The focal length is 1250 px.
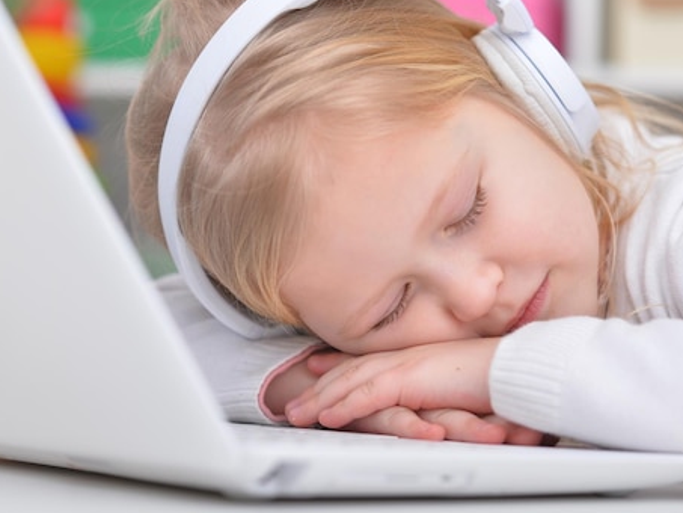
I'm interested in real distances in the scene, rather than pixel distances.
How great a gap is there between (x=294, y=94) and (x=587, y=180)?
10.0 inches

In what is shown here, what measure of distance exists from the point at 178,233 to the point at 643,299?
361 millimetres

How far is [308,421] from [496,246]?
18 centimetres

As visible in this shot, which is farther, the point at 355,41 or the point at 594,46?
the point at 594,46

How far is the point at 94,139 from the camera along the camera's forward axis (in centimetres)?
255

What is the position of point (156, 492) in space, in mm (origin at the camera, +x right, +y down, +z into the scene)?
(-88, 112, 596)

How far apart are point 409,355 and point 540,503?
0.27 metres

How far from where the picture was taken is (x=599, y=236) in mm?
976

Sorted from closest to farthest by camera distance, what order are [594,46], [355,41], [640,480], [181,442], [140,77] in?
1. [181,442]
2. [640,480]
3. [355,41]
4. [140,77]
5. [594,46]

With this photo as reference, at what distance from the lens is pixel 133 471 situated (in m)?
0.57

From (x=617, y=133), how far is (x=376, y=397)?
40cm

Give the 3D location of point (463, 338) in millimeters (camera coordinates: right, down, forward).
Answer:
(88, 59, 896)

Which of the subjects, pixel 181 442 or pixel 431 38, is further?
pixel 431 38

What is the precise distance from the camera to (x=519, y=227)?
88cm

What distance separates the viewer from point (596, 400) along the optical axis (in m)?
0.69

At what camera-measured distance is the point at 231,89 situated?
3.01 feet

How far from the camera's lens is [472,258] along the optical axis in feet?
2.84

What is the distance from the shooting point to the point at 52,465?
27.9 inches

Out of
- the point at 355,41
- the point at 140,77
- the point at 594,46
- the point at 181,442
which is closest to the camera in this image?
the point at 181,442

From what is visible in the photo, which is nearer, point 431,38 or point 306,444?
point 306,444

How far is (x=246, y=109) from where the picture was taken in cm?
90

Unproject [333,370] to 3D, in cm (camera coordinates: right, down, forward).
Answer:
(-1, 8, 91)

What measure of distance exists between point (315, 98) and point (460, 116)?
0.35 feet
